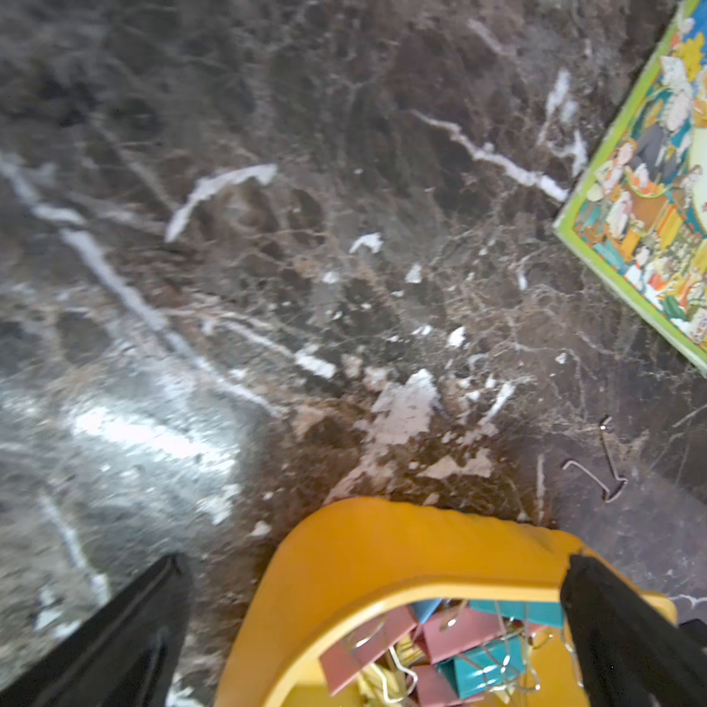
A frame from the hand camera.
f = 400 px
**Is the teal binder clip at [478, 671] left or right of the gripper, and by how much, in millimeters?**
Right: 58 mm.

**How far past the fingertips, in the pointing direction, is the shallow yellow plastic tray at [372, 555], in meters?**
0.036 m.

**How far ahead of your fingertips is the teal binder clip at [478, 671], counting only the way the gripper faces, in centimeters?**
6.2 cm.

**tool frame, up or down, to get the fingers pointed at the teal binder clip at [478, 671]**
Down.

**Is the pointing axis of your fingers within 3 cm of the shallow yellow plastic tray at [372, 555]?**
No.

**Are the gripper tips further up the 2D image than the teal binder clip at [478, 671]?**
Yes.

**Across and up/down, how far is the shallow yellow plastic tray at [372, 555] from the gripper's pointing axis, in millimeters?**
Left: 2 mm, down: 40 mm.

